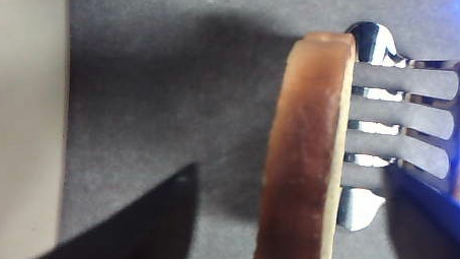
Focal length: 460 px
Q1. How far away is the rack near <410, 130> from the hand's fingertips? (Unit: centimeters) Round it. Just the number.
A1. 15

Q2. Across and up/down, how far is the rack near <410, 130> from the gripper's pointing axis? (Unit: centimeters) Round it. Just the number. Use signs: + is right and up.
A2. 7, -4

